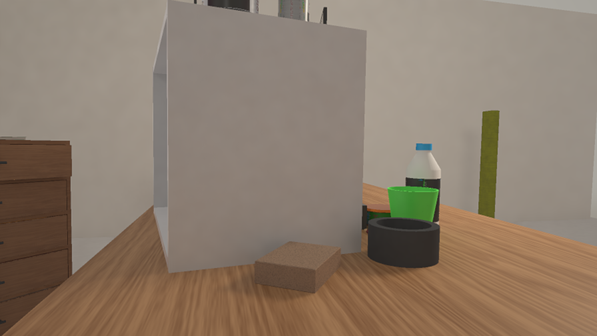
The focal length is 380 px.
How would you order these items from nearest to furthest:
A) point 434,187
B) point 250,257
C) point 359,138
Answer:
point 250,257 → point 359,138 → point 434,187

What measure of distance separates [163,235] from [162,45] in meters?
0.296

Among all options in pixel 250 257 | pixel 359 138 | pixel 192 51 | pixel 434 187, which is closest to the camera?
pixel 192 51

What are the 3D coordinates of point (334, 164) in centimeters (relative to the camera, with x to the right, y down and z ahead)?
(5.0, -0.5, 53.9)

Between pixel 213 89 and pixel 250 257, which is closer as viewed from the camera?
pixel 213 89

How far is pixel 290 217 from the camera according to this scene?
1.700 ft

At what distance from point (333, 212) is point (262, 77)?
0.211 m

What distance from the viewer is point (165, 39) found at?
0.559 meters

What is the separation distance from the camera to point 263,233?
1.655 ft

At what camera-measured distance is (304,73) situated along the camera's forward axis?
51.3 cm

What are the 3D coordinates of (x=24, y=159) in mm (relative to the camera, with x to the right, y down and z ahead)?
(-1174, -39, 1635)

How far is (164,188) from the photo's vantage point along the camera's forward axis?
0.856m

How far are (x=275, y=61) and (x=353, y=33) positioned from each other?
12.6 cm

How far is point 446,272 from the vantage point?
480 millimetres

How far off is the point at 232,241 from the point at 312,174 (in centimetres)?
13.9

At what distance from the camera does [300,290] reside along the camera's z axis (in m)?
0.409

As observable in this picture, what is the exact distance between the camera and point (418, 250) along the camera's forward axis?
493 mm

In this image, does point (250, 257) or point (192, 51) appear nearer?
point (192, 51)

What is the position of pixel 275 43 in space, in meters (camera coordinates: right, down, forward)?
(-0.030, -0.162, 0.495)

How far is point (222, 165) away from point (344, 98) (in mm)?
196

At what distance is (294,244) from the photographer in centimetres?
50.2

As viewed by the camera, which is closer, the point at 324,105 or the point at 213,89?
the point at 213,89

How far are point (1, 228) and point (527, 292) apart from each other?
1936 mm
